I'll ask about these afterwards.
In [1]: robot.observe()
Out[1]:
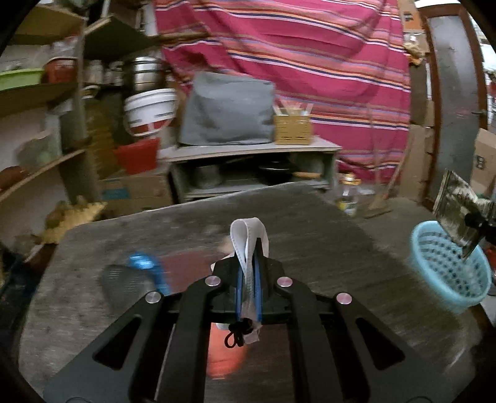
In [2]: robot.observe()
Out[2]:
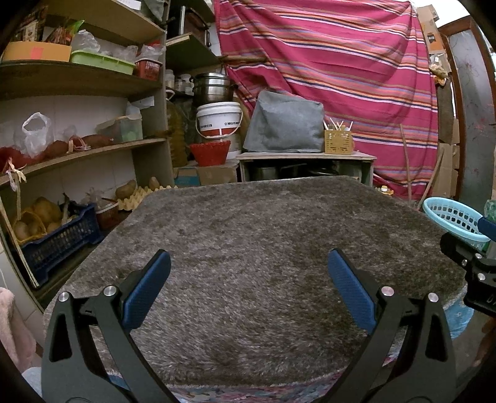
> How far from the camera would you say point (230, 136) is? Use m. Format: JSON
{"answer_m": 1.145}
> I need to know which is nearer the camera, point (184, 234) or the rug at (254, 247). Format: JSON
{"answer": "rug at (254, 247)"}
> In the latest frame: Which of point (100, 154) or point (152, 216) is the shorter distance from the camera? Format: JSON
{"answer": "point (152, 216)"}
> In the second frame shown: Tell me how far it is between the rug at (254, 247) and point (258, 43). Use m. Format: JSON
{"answer_m": 1.411}
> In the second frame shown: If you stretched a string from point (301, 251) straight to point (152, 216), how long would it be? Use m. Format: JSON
{"answer_m": 0.353}
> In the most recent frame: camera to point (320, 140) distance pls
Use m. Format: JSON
{"answer_m": 0.963}
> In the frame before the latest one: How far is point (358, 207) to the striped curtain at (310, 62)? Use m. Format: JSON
{"answer_m": 1.053}
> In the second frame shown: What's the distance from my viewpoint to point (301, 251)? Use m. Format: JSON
{"answer_m": 0.270}
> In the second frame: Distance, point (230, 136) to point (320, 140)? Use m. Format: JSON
{"answer_m": 0.545}
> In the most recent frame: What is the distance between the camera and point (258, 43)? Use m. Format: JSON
{"answer_m": 1.051}
